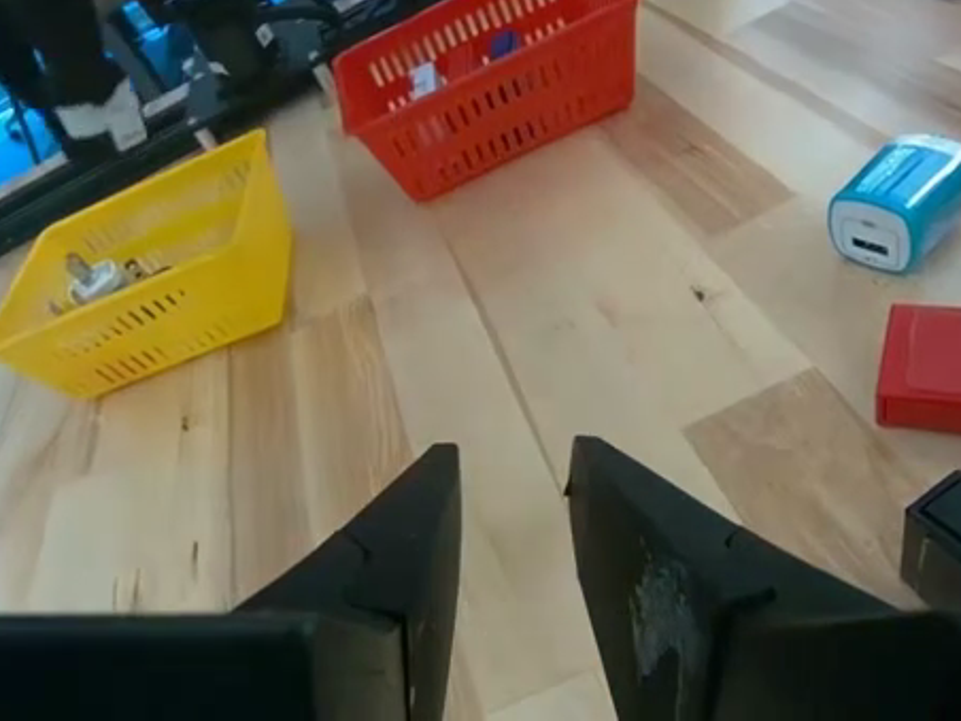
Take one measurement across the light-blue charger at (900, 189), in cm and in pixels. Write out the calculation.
True size ≈ 3.3 cm
Edges: (871, 160), (946, 235)
Size in pixels = √((946 − 871)² + (235 − 160)²) = 106 px
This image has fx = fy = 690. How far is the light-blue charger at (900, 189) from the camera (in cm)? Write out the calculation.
Distance from the camera = focal length × true size / size in pixels = 690 × 3.3 / 106 = 21.5 cm
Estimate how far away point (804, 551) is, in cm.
18.0
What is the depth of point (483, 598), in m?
0.206
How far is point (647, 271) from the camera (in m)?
0.271
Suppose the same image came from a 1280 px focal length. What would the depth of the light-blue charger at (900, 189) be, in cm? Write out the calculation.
Distance from the camera = focal length × true size / size in pixels = 1280 × 3.3 / 106 = 39.8 cm
